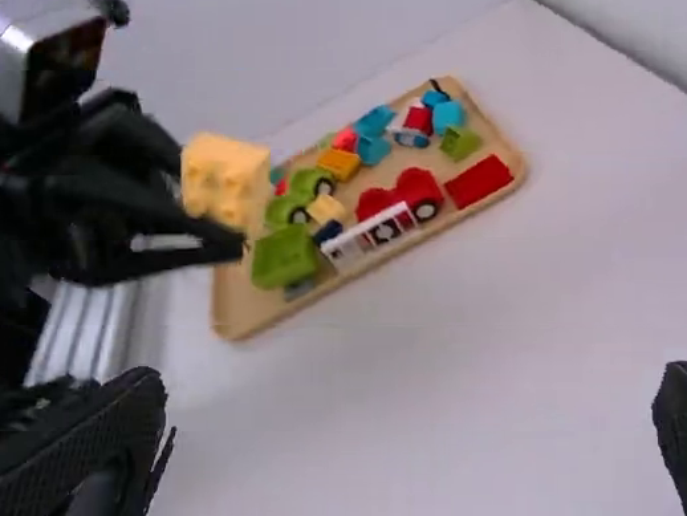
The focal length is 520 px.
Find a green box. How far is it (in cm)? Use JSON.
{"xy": [285, 254], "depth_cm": 56.5}
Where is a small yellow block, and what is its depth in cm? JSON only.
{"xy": [342, 163], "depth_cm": 65.2}
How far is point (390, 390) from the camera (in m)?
0.436
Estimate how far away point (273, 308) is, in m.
0.557
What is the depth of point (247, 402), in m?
0.489
